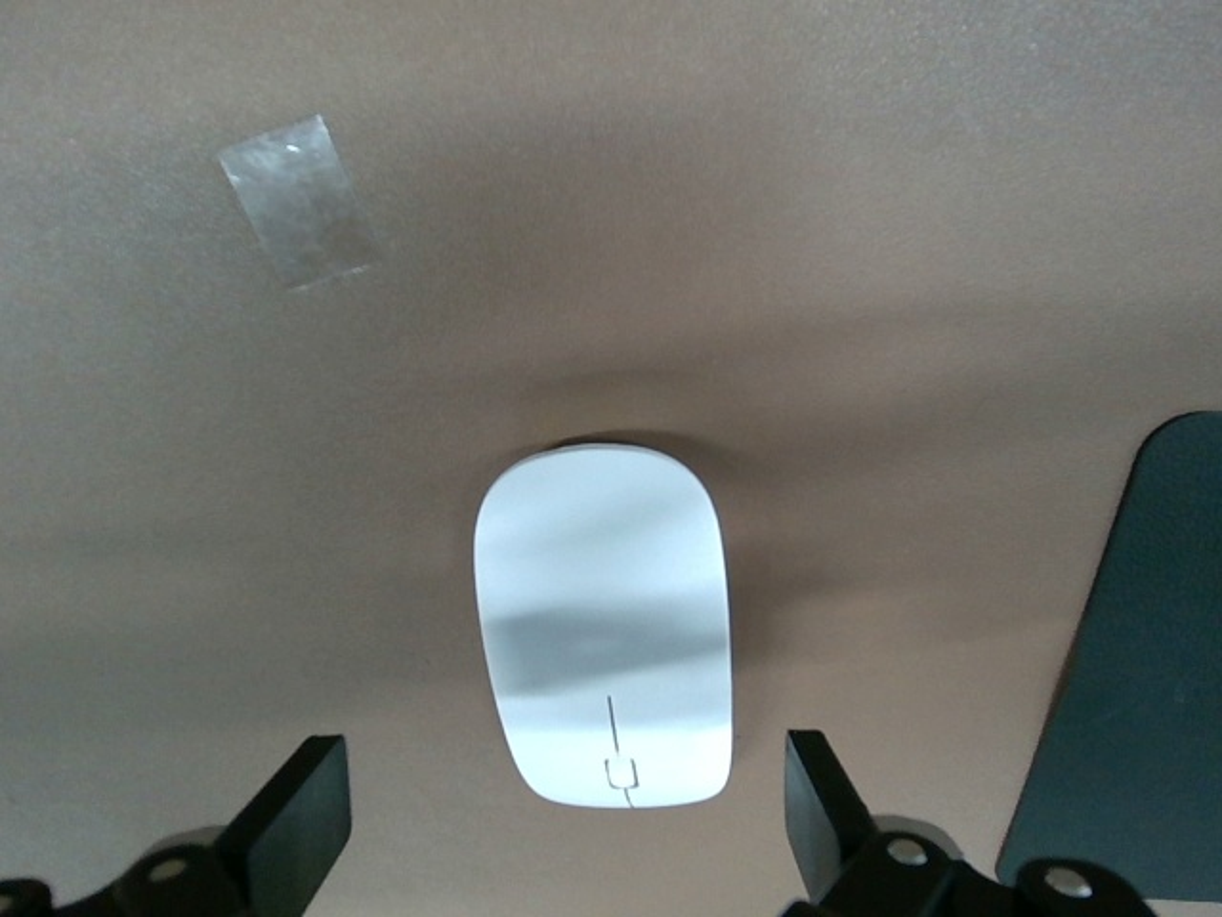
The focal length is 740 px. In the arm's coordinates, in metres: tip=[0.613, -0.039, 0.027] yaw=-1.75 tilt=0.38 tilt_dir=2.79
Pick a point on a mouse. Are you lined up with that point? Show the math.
Mouse: pixel (606, 650)
Where the gripper would land: (579, 688)
Error right in the picture ≈ 0.007 m
Error up in the picture ≈ 0.011 m
Picture right, in the arm's axes = (cos(yaw), sin(yaw)) = (cos(-1.75), sin(-1.75)) = (-0.178, -0.984)
Picture up, in the arm's axes = (-sin(yaw), cos(yaw)) = (0.984, -0.178)
Move = error right * picture right + error up * picture up = 0.007 * (-0.178, -0.984) + 0.011 * (0.984, -0.178) = (0.010, -0.009) m
Target = tip + move = (0.613, -0.039) + (0.010, -0.009) = (0.623, -0.048) m
Length of the move = sqrt(0.010^2 + (-0.009)^2) = 0.013 m
Lined up (within 0.02 m)? 0.013 < 0.02, so yes
